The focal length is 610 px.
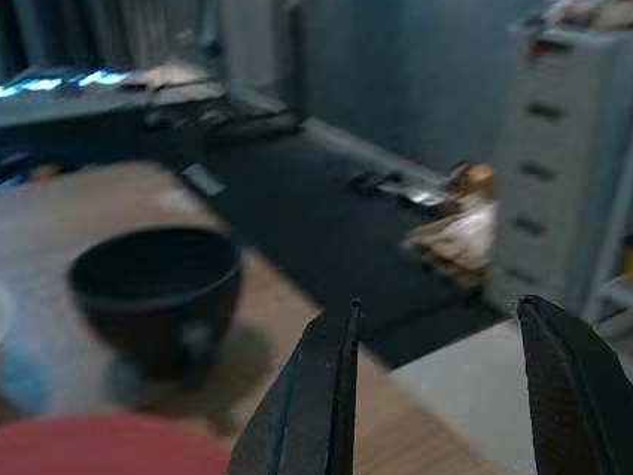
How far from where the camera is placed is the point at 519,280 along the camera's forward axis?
4.527 ft

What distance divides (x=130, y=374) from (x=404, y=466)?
203mm

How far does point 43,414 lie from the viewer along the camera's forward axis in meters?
0.411

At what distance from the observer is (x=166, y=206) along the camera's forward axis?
29.91 inches

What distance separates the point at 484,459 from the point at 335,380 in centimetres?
31.7

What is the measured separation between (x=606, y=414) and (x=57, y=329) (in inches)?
19.26

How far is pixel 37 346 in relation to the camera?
18.85 inches

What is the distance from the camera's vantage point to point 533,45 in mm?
1161

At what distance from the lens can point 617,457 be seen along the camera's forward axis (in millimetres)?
65

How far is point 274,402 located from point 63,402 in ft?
1.261

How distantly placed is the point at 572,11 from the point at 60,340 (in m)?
1.063

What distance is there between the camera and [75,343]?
0.478m

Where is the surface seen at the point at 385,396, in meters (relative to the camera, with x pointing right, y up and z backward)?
(0.048, -0.110, -0.417)

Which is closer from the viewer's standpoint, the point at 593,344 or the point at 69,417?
the point at 593,344

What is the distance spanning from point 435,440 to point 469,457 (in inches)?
0.97

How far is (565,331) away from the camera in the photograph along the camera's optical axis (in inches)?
3.60

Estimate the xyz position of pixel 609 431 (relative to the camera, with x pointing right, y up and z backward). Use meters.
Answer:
(0.034, -0.023, -0.068)

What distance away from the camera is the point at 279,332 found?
479 mm

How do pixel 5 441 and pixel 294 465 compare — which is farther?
pixel 5 441

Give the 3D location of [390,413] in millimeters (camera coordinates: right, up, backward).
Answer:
(50, -117, -404)

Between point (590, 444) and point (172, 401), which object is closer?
point (590, 444)
